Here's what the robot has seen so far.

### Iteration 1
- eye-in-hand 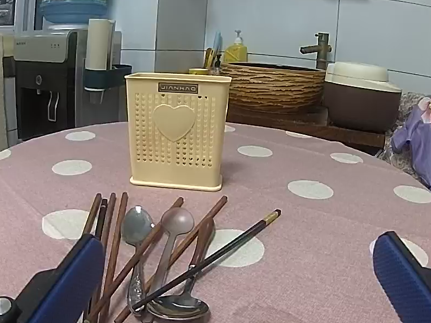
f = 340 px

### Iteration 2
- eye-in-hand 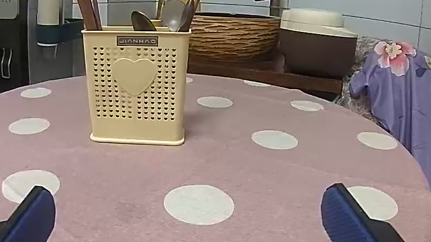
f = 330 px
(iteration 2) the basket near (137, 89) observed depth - 432 mm
